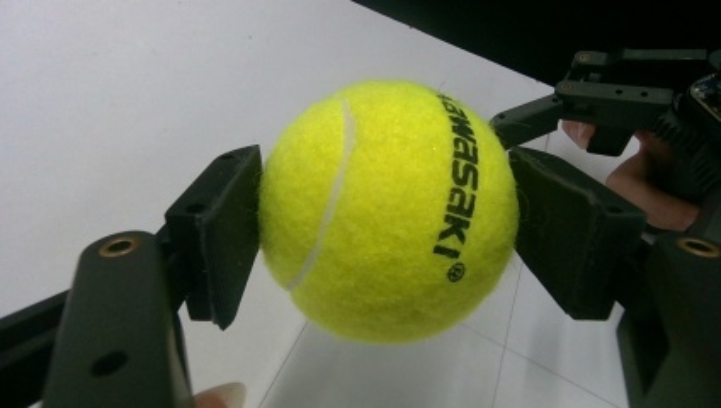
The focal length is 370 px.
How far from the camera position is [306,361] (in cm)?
16.2

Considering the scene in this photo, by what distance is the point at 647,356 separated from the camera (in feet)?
0.218

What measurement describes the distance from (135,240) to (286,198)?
3.2cm

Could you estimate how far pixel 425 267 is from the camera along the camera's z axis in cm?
6.6

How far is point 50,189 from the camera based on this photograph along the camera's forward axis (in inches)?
7.18

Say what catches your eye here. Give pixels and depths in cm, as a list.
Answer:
- yellow tennis ball (386,208): 6.4 cm

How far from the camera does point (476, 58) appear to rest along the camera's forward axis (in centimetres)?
34.1

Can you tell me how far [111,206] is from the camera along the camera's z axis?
0.604ft

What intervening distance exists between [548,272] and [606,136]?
0.148 m

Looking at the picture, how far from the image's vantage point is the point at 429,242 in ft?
0.212

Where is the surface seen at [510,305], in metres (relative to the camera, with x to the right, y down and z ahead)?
(0.081, 0.055, 0.199)

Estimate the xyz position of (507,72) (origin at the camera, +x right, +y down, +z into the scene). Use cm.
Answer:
(13.5, -12.1, 33.7)

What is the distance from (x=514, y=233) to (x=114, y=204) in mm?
189

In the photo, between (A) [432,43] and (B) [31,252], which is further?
(A) [432,43]

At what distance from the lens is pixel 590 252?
76 mm

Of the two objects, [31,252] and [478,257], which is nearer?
[478,257]

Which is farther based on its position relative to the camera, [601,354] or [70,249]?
[601,354]

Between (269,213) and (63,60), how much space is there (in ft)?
0.812
